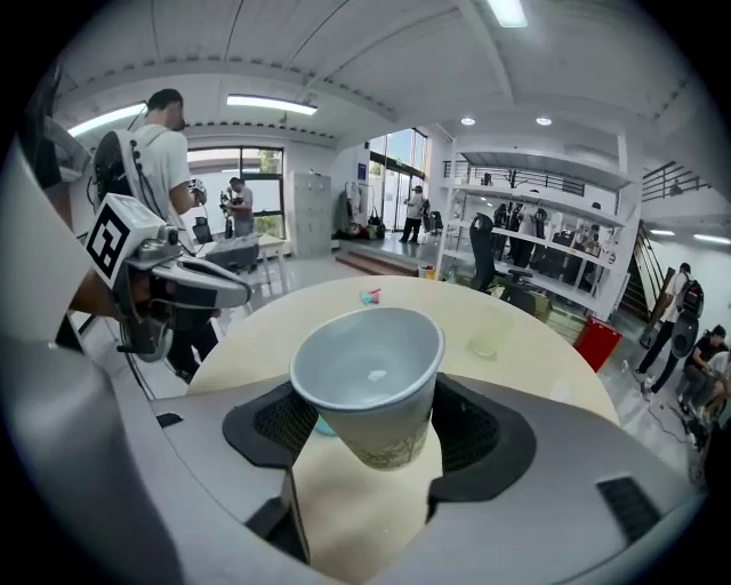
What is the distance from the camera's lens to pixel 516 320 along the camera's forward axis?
0.49 m

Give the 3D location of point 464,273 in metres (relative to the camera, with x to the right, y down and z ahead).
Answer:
(1.275, -0.257, 2.250)

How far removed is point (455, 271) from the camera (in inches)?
84.92

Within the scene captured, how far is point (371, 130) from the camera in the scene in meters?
2.65

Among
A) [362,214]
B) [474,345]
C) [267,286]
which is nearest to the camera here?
[474,345]

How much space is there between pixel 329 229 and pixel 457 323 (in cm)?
400.6

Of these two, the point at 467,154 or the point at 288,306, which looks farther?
the point at 467,154

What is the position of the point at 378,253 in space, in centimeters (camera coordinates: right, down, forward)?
(11.8, -81.3, 355.1)

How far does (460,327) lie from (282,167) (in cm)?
461.2

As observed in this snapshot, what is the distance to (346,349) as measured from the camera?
3.94 inches

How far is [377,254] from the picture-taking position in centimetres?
354.0

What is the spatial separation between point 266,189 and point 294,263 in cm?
186.4

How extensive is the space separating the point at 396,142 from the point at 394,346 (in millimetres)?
6816

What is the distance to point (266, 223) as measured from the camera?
3.52 metres

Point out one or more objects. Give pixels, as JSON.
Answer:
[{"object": "cup", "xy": [368, 383]}]

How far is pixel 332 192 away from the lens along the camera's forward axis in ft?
13.19

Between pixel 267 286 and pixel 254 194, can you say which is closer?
pixel 267 286

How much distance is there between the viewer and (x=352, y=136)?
3030mm
